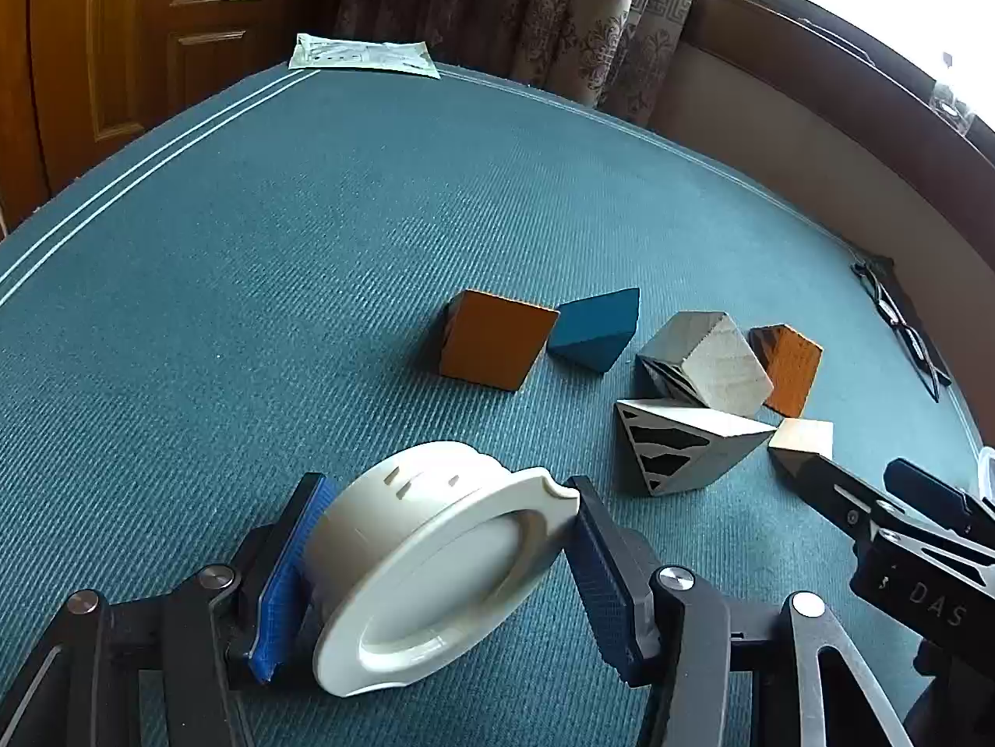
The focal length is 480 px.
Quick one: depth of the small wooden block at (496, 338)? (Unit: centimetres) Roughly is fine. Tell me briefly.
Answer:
Looks like 15 centimeters.
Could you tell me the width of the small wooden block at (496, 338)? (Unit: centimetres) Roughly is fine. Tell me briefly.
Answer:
Around 3 centimeters, I'd say.
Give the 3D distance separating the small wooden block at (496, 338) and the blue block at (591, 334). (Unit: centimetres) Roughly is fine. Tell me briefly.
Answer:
Roughly 5 centimeters.
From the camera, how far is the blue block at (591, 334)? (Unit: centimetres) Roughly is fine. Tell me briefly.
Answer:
The depth is 18 centimeters.
